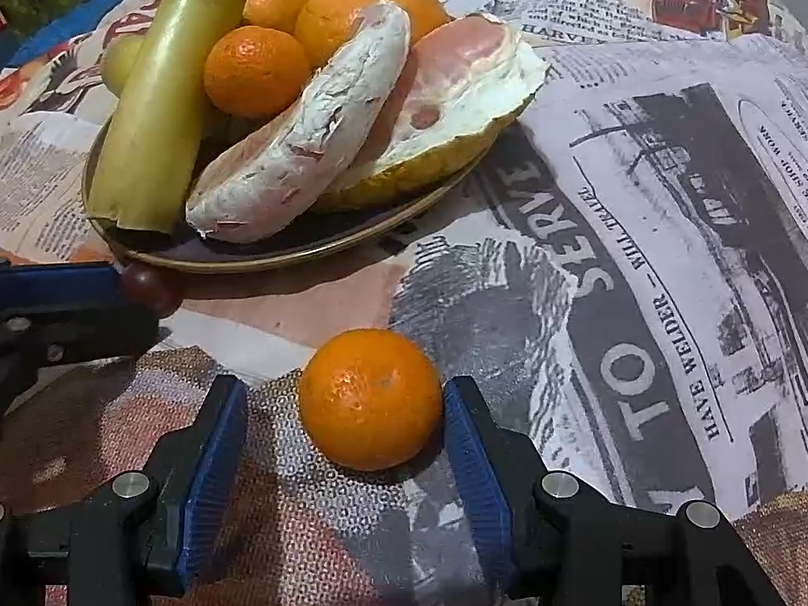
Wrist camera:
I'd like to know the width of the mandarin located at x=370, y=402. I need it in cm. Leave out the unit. 3.3
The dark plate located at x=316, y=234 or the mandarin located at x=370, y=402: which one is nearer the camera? mandarin
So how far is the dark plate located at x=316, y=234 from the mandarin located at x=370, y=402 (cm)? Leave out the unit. 6.6
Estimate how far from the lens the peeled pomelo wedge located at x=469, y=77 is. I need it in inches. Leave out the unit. 5.8
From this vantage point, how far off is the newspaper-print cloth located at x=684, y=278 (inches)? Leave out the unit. 5.1
